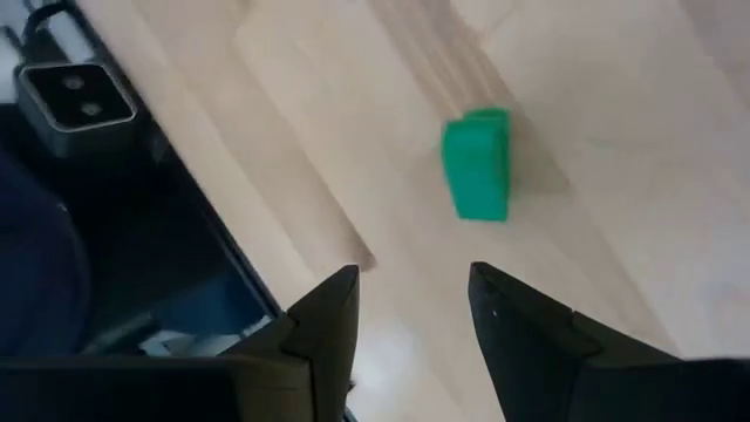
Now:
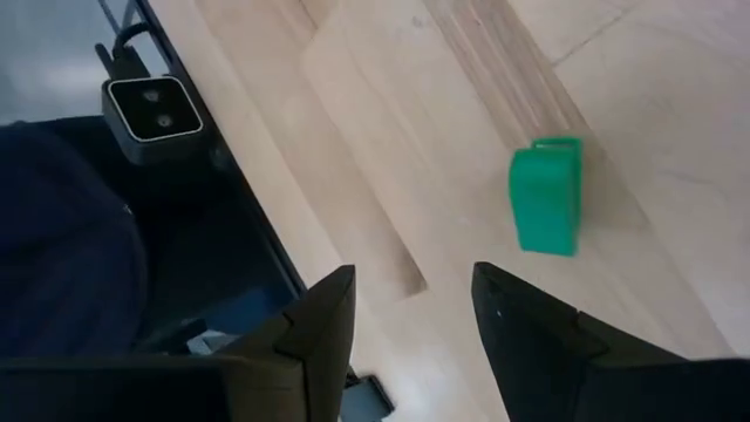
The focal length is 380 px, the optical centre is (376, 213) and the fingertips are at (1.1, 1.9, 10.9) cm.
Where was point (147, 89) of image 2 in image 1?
[68, 75]
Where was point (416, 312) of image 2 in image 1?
[368, 289]
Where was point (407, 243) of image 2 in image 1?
[353, 221]
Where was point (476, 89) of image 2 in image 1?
[408, 64]
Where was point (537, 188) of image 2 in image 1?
[470, 158]
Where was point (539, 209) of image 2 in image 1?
[473, 179]
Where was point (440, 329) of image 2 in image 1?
[392, 304]
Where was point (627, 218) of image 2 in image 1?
[553, 183]
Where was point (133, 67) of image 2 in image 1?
[48, 51]
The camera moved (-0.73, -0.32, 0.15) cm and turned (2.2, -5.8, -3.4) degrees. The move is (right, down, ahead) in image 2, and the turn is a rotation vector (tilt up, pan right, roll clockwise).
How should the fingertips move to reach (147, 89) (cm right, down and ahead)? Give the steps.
Same point in image 1: (68, 75)
Lens distortion: small
With the camera's turn undone = (68, 75) rotated by (-2.2, 5.8, 3.4) degrees = (138, 85)
Disparity in x = 138 - 147 = -9 px, too small to triangulate
Estimated depth ≈ 23.3 cm
Right of the camera ≈ -14.3 cm
Down from the camera ≈ -7.7 cm
Offset = (right, down, depth) - fingertips = (-14.3, -7.7, 23.3) - (1.1, 1.9, 10.9) = (-15.4, -9.6, 12.4) cm
Is that point where the fingertips would close? no
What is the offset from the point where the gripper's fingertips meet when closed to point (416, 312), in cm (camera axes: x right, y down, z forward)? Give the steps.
Same point in image 1: (368, 289)
Lens distortion: small
With the camera's turn undone = (368, 289) rotated by (-2.2, 5.8, 3.4) degrees = (402, 305)
Disparity in x = 402 - 416 = -14 px
Pixels from centre = 402 - 376 = 26 px
Depth = (focal length × move right - pixels from centre × move ahead) / disparity = (380 × (-0.73) - 26 × 0.15) / (-14) = (-277.4 - 3.9) / (-14) = -281.3 / (-14) = 20.1 cm
Right of the camera = (x - centre x) × depth / focal length = (416 - 376) × 20.1 / 380 = 2.1 cm
Down from the camera = (y - centre y) × depth / focal length = (312 - 213) × 20.1 / 380 = 5.2 cm
Offset = (right, down, depth) - fingertips = (2.1, 5.2, 20.1) - (1.1, 1.9, 10.9) = (1.0, 3.3, 9.2) cm
Is that point where the fingertips would close? no
